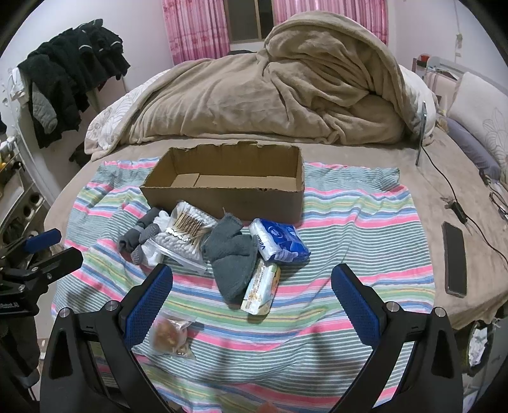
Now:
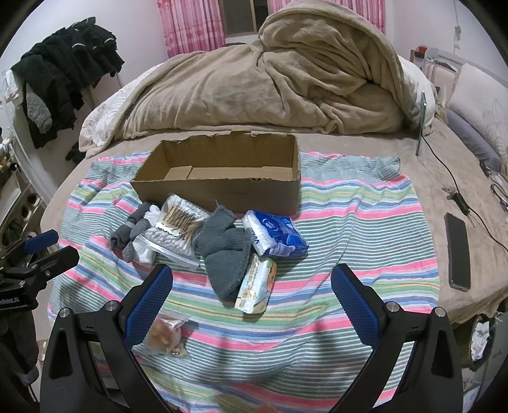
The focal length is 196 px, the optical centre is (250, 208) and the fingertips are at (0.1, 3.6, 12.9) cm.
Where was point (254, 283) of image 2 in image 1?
[260, 286]
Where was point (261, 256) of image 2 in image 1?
[266, 261]
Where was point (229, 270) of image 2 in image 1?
[235, 274]
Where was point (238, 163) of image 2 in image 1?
[244, 172]
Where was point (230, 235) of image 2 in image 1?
[236, 241]
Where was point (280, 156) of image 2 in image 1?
[284, 167]
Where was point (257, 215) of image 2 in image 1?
[263, 223]
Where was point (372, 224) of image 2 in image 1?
[371, 232]
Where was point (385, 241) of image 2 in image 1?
[383, 249]
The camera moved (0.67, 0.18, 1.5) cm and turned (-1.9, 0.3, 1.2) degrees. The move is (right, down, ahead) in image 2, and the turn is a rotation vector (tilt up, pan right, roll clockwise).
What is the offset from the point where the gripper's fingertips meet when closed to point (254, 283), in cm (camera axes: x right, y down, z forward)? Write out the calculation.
Same point in image 1: (260, 286)
Lens distortion: small
Without the rotation = (260, 286) rotated by (1.9, -0.3, -1.2) degrees = (260, 278)
Parallax in x = 260 - 254 = 6 px, too small to triangulate
Depth: about 18.9 cm
Right of the camera: about 0.4 cm
Down from the camera: about 7.6 cm
Offset = (right, down, depth) - fingertips = (0.4, 7.6, 18.9) - (0.1, 3.6, 12.9) = (0.3, 4.0, 6.0) cm
If I closed now, would that point be between the fingertips? no
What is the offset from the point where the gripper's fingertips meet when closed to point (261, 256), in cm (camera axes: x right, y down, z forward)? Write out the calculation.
Same point in image 1: (266, 261)
Lens distortion: small
Without the rotation = (266, 261) rotated by (1.9, -0.3, -1.2) degrees = (266, 254)
Parallax in x = 266 - 261 = 5 px, too small to triangulate
Depth: about 19.9 cm
Right of the camera = (x - centre x) * depth / focal length = (261 - 250) * 19.9 / 196 = 1.1 cm
Down from the camera = (y - centre y) * depth / focal length = (256 - 208) * 19.9 / 196 = 4.9 cm
Offset = (right, down, depth) - fingertips = (1.1, 4.9, 19.9) - (0.1, 3.6, 12.9) = (1.0, 1.3, 7.0) cm
If I closed now, would that point be between the fingertips? no
